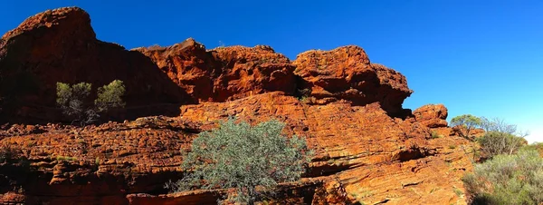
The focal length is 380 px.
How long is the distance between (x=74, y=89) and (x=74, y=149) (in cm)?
918

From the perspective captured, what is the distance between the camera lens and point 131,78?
97.9 feet

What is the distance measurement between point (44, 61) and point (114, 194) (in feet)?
45.1

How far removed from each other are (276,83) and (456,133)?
20.8m

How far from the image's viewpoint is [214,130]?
2061 cm

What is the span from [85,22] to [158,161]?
1434cm

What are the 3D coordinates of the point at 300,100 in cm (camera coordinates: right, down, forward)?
(248, -20, 3291)

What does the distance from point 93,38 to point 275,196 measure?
19.1m

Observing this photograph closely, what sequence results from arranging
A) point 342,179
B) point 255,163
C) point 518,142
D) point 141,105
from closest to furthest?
point 255,163, point 342,179, point 141,105, point 518,142

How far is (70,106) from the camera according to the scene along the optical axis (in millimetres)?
24812

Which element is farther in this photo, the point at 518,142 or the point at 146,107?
the point at 518,142

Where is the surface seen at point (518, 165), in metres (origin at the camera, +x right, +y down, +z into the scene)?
(13.25, 3.38, 20.34)

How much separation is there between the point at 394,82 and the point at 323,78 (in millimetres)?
10955

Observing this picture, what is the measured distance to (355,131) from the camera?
94.1 ft

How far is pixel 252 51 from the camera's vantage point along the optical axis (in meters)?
33.4

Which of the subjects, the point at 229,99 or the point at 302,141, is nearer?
the point at 302,141

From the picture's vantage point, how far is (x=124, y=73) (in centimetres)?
2970

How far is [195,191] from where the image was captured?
18.1 m

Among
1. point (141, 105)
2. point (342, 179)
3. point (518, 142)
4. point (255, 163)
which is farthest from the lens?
point (518, 142)

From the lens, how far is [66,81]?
87.5 feet

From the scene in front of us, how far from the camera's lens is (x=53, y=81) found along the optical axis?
26016 millimetres

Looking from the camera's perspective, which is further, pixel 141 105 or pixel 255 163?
pixel 141 105

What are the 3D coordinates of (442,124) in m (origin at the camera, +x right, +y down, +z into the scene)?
(19.03, 2.47, 42.25)
